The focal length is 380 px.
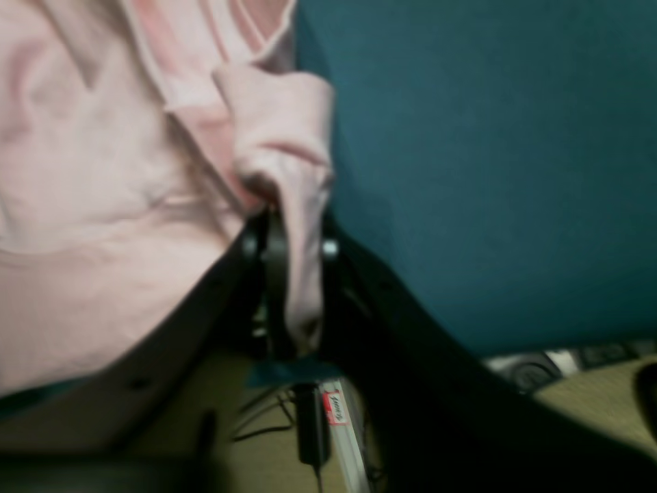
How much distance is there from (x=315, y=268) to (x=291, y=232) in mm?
11

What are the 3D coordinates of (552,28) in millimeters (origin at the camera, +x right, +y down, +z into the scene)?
(62, -61, 109)

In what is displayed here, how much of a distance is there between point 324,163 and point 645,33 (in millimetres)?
88

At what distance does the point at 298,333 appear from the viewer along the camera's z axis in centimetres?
9.6

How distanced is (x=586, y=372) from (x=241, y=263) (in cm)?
87.1

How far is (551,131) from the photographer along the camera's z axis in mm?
108

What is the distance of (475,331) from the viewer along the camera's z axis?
4.50 inches

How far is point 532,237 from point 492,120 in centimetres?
3.6

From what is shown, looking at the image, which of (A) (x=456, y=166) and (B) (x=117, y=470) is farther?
(A) (x=456, y=166)

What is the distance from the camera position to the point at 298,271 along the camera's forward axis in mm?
92

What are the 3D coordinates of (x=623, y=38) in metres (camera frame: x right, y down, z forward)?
(0.077, -0.054, 0.103)

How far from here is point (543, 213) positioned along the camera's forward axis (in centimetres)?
10.8

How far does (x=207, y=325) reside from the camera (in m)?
0.068

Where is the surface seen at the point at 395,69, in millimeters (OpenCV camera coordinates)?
(22, -58, 125)

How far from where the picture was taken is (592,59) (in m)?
0.105

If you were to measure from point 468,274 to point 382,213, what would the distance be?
0.032m

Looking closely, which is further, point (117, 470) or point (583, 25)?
point (583, 25)

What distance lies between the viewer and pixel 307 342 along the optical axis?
9.8 centimetres

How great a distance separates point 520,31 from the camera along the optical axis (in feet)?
0.366

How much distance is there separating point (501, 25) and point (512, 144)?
0.036 metres

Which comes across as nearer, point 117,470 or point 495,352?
point 117,470
